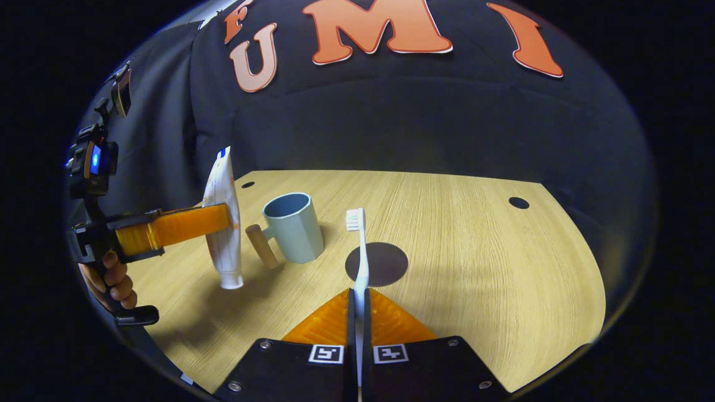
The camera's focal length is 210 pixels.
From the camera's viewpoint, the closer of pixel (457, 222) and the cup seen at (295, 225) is the cup seen at (295, 225).
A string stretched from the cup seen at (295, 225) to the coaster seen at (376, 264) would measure 4.9 inches.
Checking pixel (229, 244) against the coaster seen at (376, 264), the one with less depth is pixel (229, 244).
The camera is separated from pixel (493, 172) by 17.3 inches.
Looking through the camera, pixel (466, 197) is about 15.3 inches away.
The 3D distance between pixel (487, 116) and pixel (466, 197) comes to 9.0 inches.
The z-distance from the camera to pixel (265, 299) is 8.4 inches.
